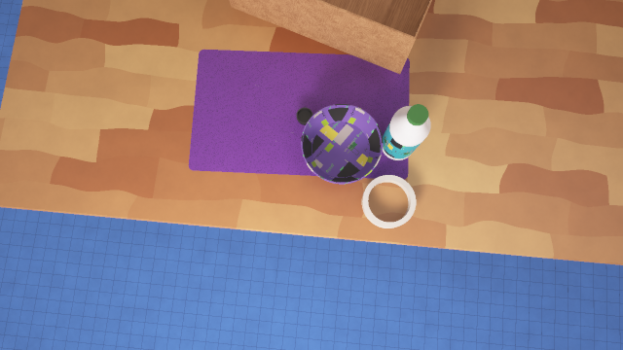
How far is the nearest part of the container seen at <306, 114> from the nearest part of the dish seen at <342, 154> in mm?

12

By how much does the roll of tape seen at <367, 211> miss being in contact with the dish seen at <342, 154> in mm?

16

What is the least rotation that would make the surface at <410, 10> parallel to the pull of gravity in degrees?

90

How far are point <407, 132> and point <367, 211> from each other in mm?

179

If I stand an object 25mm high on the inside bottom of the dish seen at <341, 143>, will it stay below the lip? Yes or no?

yes

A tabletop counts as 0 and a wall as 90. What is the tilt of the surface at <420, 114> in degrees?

0

